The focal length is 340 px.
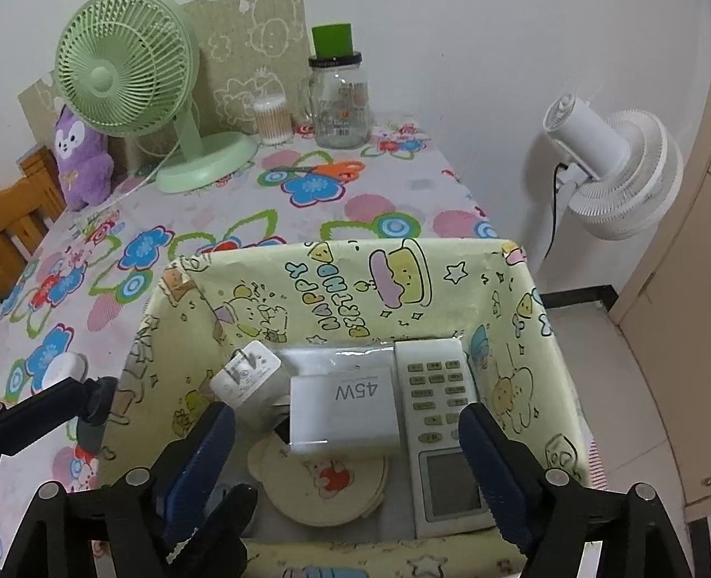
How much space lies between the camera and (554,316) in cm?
112.1

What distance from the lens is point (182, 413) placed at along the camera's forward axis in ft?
0.518

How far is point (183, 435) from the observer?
0.154m

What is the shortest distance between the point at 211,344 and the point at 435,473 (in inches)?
6.01

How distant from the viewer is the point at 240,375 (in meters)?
0.177

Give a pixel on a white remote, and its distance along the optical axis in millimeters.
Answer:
(437, 425), 173 millimeters

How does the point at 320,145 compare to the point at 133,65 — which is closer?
the point at 133,65

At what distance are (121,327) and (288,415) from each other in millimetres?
208

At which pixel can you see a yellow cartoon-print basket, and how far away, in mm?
(343,293), 191 mm

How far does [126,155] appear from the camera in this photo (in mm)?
524

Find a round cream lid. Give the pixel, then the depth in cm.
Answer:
[321, 483], 16.4 cm

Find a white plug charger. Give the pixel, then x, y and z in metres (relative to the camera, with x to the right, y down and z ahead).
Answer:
(247, 374), at (-0.060, 0.047, 0.176)

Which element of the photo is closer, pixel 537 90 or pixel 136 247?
pixel 136 247

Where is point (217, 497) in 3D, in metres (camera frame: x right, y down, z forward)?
(-0.081, 0.121, 0.161)

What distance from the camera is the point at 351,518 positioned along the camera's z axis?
0.150 m

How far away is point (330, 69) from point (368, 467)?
445 mm

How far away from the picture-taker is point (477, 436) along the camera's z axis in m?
0.089

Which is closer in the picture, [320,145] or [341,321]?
[341,321]

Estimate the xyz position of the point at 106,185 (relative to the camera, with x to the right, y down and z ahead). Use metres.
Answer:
(-0.441, -0.196, 0.470)

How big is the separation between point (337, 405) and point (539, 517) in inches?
4.86

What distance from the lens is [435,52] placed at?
482 millimetres
